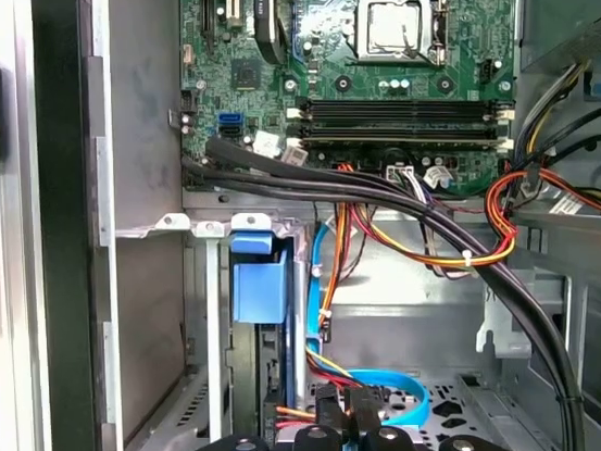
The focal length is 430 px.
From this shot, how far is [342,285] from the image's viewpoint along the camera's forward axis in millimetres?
341

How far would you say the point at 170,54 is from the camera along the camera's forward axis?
0.31 metres

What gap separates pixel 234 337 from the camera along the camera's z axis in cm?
19.2

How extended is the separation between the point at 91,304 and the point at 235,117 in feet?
0.59

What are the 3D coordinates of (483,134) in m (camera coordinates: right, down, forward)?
(0.132, -0.066, 0.306)

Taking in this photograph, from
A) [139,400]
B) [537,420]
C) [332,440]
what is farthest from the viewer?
[537,420]

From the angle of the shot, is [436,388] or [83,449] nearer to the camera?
[83,449]

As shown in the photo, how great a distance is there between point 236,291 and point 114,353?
57 mm

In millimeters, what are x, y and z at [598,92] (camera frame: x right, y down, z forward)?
(224, -100, 312)

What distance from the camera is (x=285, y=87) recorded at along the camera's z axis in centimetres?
31.7

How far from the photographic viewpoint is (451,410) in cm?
29.1

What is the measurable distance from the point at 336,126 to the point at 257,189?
0.09m

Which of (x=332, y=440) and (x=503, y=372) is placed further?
(x=503, y=372)

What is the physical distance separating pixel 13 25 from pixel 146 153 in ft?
0.61

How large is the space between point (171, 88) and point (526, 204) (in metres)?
0.27

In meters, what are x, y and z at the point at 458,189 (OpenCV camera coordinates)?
(0.117, -0.027, 0.315)

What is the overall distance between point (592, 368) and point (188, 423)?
220 millimetres

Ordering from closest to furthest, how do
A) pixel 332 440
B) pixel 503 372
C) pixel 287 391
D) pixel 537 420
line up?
pixel 332 440 < pixel 287 391 < pixel 537 420 < pixel 503 372

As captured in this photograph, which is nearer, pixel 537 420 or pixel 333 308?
pixel 537 420

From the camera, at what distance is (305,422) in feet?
0.62

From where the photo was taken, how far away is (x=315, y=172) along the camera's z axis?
251 millimetres

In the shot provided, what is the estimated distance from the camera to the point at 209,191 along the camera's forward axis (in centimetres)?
33.0

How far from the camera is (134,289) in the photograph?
0.835 ft
